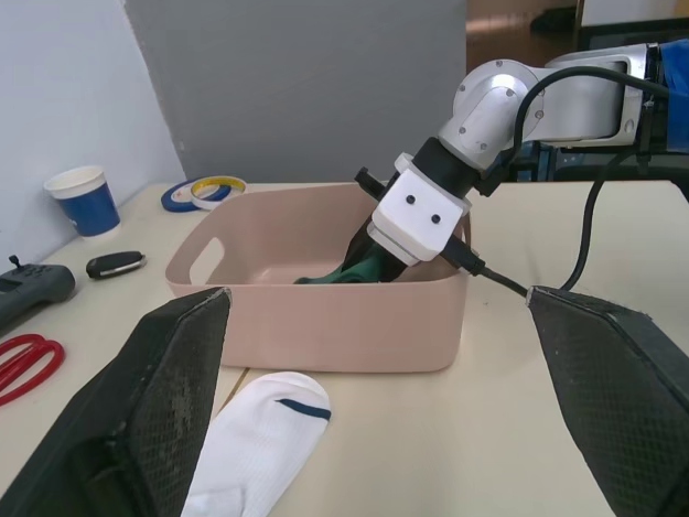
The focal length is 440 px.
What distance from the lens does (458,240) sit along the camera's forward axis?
27.1 cm

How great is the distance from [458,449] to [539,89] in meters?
0.231

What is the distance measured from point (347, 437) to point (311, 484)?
4.0 cm

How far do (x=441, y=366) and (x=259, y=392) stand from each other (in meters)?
0.144

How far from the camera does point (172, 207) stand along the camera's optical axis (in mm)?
681

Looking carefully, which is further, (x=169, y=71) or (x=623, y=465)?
(x=169, y=71)

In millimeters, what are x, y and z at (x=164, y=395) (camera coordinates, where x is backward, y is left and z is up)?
(-64, 27, -20)

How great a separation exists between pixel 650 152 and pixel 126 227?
0.671m

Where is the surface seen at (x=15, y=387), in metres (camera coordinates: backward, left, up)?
(-0.406, 0.314, -0.123)

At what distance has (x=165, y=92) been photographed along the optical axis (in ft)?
2.520

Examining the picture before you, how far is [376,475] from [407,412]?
0.169 ft

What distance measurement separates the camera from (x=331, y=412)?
1.057 ft

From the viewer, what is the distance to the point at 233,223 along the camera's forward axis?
1.487 feet

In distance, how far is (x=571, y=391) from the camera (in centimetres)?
8.3

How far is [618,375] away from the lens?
0.069 m

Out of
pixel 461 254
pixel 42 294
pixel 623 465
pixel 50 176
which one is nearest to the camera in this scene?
pixel 623 465

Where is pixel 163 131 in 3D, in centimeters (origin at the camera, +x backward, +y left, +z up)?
(-80.1, 33.7, 23.6)

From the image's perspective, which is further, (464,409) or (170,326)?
(464,409)

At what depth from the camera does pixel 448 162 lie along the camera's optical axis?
27.8cm

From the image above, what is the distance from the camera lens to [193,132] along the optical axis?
2.622 ft

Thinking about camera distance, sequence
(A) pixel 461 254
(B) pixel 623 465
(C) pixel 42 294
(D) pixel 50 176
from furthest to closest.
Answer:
1. (D) pixel 50 176
2. (C) pixel 42 294
3. (A) pixel 461 254
4. (B) pixel 623 465

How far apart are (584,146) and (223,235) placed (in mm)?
329
